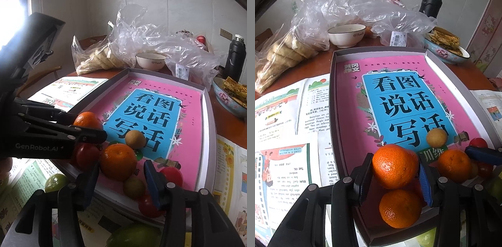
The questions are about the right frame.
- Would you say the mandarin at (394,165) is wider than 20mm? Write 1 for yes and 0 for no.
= 1
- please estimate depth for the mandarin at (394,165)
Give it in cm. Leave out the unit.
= 9.3
